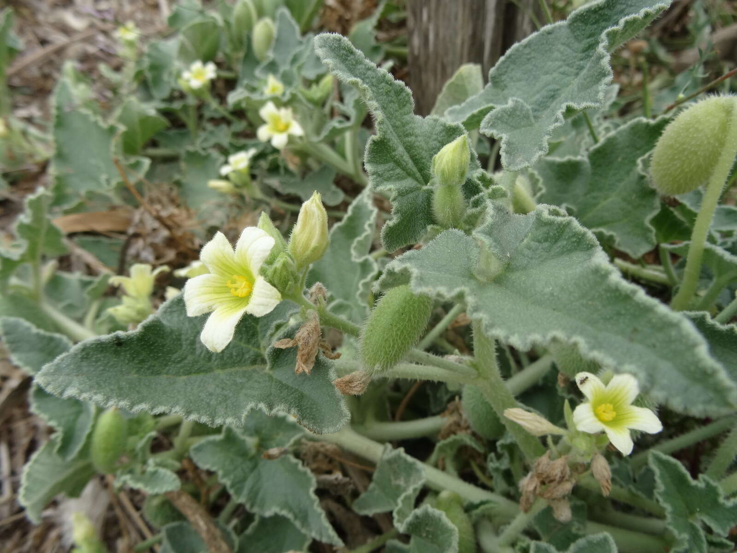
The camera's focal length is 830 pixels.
The green stem at x=500, y=391 and the white flower petal at x=222, y=325 differ in depth, and the closer of them is the white flower petal.
From the lens, the fuzzy gray-green leaf at x=198, y=372 is about 20.6 centimeters away.
The real width of the green stem at x=500, y=391 is roughly 0.7 centimeters.
The actual length of the open flower with yellow stamen at x=231, y=285 is close to 3.1 centimeters.
The oval hairy fruit at x=394, y=328 is roughly 1.3 centimeters across.
In camera coordinates, the open flower with yellow stamen at x=231, y=285 has a depth of 20.7 centimeters.
